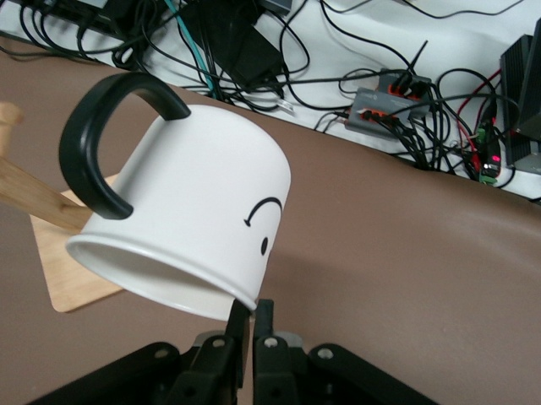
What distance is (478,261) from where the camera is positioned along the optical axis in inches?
19.85

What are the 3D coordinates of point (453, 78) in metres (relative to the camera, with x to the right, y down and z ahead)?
(0.341, -0.241, 0.615)

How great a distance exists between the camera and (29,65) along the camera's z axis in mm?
524

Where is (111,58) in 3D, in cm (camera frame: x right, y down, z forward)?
(-27.1, -24.8, 54.4)

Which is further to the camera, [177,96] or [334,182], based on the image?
[334,182]

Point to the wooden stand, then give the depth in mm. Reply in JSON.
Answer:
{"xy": [76, 278], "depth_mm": 431}

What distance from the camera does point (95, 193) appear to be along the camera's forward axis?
3.96 inches

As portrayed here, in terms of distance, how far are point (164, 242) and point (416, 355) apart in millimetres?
462

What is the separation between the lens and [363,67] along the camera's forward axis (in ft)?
1.965

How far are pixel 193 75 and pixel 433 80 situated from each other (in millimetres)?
439

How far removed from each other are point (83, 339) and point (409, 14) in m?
0.793

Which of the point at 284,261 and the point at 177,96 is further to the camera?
the point at 284,261

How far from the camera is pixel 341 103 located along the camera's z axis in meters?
0.573

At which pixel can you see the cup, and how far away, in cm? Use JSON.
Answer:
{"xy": [194, 228], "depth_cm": 11.7}

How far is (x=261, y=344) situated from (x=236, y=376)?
0.019 meters

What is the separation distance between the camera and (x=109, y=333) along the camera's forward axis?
423 millimetres

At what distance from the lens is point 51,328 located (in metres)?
0.418

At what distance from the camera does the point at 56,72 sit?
525 mm

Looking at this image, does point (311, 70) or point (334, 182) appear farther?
point (311, 70)
